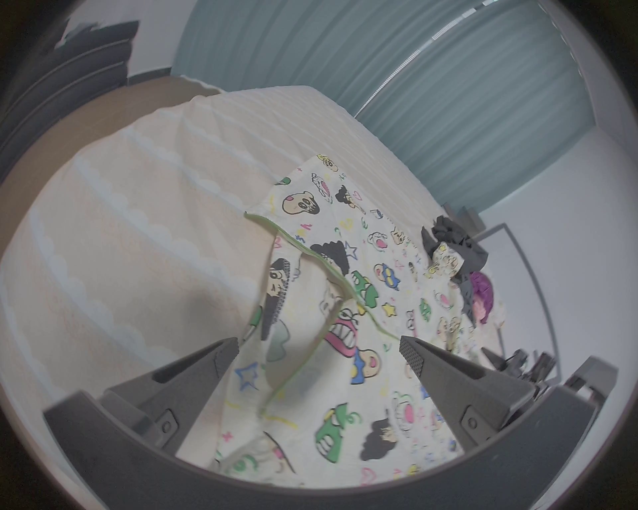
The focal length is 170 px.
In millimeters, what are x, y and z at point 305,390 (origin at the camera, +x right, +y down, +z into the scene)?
(-10, 100, 106)

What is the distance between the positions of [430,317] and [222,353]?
339 mm

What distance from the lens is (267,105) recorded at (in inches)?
13.02

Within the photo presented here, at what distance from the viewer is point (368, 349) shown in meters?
0.158

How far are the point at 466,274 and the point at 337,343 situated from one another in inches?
21.74

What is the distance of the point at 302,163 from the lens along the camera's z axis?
27.1 centimetres

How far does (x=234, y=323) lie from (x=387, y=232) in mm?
297

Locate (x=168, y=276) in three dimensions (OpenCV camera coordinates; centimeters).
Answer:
(-11.1, 1.6, 10.2)

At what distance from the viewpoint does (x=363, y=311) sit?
0.176 meters

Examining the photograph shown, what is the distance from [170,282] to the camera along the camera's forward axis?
0.331 feet

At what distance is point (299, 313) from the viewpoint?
0.464ft

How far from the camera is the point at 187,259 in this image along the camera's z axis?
115 millimetres

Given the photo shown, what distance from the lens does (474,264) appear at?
446 millimetres

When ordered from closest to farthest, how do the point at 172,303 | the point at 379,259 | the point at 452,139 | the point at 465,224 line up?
the point at 172,303 → the point at 379,259 → the point at 452,139 → the point at 465,224

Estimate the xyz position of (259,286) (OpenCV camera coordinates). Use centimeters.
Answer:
(-4.9, 2.6, 13.9)

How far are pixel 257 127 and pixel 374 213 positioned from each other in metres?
0.270

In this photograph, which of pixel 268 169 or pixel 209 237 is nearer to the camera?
pixel 209 237

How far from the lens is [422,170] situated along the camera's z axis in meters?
1.292

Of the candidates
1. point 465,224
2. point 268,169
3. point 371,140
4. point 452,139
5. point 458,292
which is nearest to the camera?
point 268,169

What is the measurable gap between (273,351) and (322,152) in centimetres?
37.3

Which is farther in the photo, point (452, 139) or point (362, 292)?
point (452, 139)

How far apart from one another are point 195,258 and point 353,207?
0.228 metres

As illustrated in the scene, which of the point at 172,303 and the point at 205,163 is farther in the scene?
the point at 205,163
